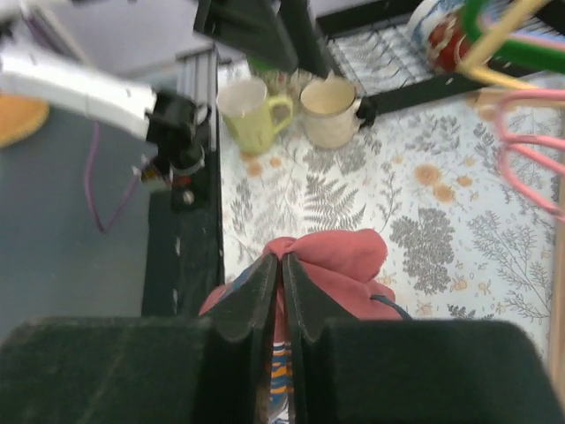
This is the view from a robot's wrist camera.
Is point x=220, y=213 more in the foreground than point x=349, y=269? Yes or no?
no
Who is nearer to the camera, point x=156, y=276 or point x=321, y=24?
point x=156, y=276
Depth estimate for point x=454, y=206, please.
51.1 cm
